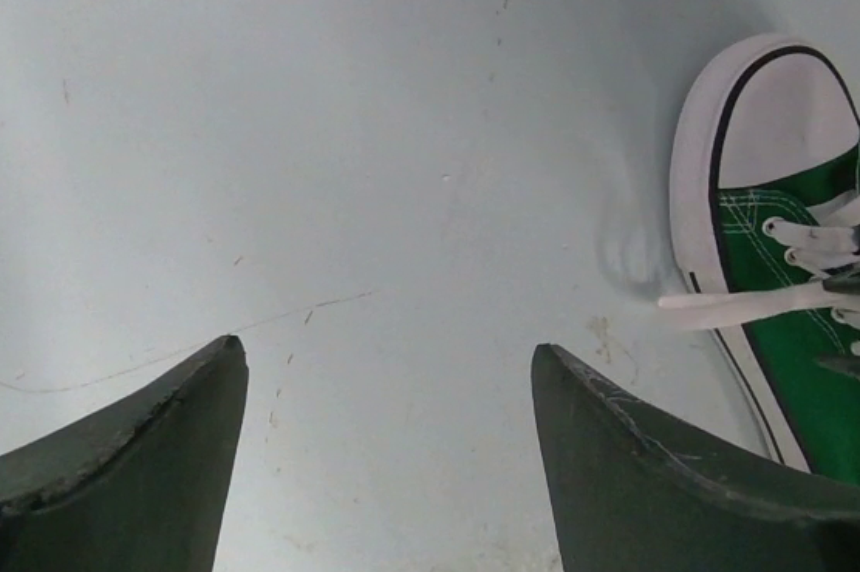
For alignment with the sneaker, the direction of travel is right.
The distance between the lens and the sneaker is 28.1 centimetres.
